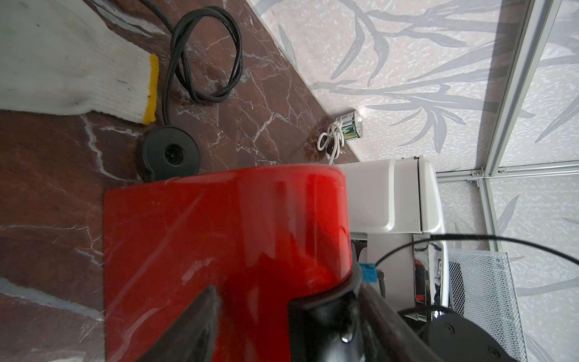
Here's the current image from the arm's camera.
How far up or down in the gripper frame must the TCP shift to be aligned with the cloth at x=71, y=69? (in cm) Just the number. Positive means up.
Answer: 8.9
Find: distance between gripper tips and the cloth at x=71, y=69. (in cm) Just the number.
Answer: 23.2
